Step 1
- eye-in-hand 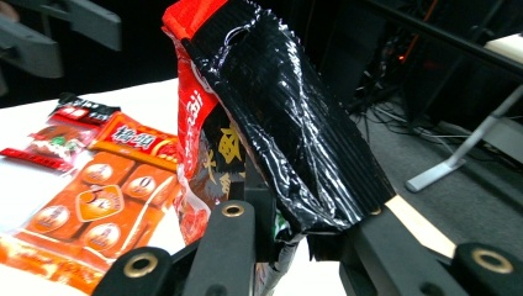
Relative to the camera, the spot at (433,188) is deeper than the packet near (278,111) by 133.6 centimeters.
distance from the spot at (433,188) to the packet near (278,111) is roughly 163.2 centimeters
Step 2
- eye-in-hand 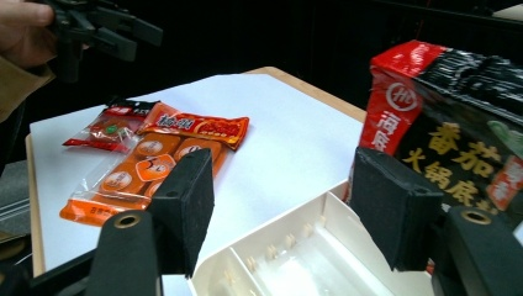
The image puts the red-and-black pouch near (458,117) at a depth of 17.6 centimeters.
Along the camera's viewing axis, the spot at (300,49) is 152.5 centimeters out.
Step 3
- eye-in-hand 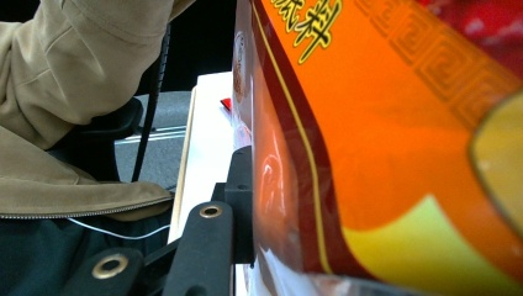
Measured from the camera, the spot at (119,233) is 31.5 centimeters away.
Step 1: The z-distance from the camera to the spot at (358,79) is 158.3 centimeters.
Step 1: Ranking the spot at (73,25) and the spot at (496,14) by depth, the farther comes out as the spot at (496,14).
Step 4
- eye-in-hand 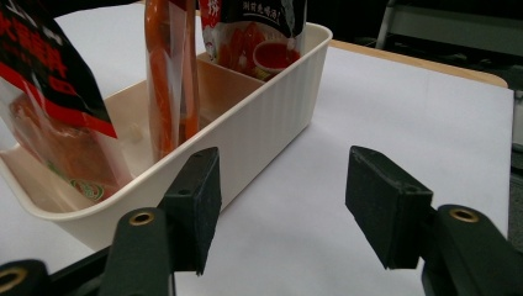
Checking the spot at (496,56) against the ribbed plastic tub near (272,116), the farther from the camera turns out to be the spot at (496,56).
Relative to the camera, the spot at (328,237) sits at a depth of 19.0 centimeters.
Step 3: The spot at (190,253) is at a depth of 6.6 centimeters.
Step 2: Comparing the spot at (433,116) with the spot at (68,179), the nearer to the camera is the spot at (433,116).
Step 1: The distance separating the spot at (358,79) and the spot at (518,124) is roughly 77.5 centimeters.
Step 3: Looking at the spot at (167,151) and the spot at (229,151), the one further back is the spot at (167,151).
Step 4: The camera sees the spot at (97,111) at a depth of 12.0 centimeters.
